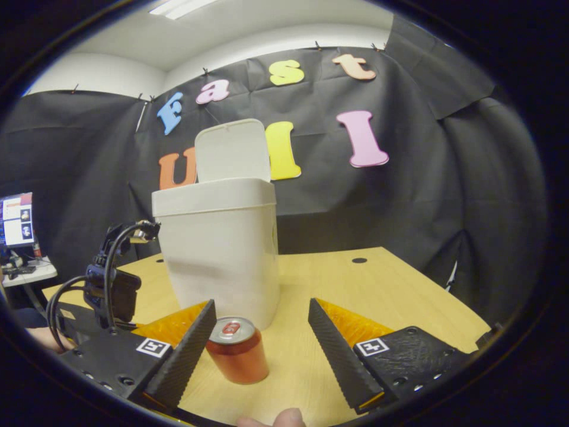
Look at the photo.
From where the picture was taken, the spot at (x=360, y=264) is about 56.5 centimetres away.
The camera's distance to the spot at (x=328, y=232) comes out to 74.2 centimetres.
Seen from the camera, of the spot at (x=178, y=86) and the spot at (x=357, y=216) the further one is the spot at (x=178, y=86).
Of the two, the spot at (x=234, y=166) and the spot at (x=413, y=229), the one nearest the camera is the spot at (x=234, y=166).
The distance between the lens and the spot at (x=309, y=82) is 73.6 centimetres.
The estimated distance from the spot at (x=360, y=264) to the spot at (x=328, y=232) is 21.7 centimetres.
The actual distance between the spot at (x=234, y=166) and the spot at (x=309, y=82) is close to 74.0 centimetres.
